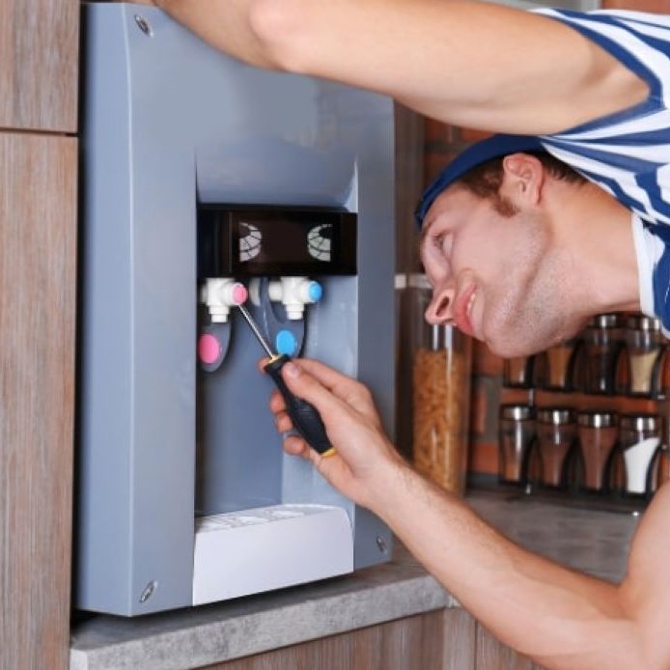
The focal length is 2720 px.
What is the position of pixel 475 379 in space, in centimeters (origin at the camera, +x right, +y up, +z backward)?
(21, -7, -410)

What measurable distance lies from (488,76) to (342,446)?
1.99 feet

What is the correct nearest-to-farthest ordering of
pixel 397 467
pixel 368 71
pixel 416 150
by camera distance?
pixel 368 71, pixel 397 467, pixel 416 150

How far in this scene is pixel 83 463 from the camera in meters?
2.45

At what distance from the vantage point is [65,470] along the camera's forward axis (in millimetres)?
2380

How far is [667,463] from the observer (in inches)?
148

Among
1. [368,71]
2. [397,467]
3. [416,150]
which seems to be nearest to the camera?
[368,71]

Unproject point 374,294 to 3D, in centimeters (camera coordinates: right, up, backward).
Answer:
(4, 4, -279)

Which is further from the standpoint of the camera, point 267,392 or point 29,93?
point 267,392

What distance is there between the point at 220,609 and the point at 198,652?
0.38ft

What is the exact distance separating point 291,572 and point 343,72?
651mm

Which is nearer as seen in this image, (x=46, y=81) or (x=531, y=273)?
(x=46, y=81)

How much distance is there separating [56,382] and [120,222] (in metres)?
0.15

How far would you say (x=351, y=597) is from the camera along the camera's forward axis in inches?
109

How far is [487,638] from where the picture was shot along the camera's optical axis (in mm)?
2982

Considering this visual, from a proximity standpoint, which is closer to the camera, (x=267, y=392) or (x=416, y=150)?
(x=267, y=392)

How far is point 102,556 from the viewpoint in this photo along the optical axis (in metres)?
2.44

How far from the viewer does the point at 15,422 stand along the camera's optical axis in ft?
7.57

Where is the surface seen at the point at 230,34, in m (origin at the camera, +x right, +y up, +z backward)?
(-0.09, 0.25, -2.30)

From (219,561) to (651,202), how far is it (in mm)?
521

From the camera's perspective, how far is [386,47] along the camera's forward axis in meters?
2.14

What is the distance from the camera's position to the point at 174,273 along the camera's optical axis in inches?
95.6

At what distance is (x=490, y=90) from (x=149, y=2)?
1.37ft
